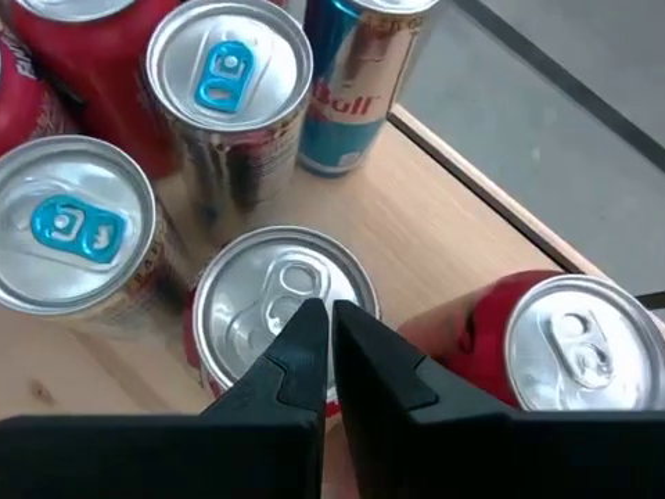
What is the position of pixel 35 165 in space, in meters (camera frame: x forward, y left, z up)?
(0.120, 0.085, 0.024)

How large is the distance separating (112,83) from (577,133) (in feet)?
5.15

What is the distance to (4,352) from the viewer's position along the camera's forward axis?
263 millimetres

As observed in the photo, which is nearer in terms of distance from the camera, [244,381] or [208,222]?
[244,381]

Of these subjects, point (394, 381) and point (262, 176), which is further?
point (262, 176)

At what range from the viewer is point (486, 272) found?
0.926 ft

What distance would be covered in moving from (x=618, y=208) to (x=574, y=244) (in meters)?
0.20

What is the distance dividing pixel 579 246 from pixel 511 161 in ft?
1.02

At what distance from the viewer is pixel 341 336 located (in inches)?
3.57

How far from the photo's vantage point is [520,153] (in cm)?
140.6

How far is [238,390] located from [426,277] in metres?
0.22

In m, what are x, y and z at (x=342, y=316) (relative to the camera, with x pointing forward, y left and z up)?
(0.094, -0.002, -0.014)

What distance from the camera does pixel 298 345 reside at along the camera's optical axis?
0.257 feet

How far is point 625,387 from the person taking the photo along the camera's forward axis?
14.4 centimetres

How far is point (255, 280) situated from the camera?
0.11 m

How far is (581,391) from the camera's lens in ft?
0.46

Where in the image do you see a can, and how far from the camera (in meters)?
(286, 300), 0.112 meters
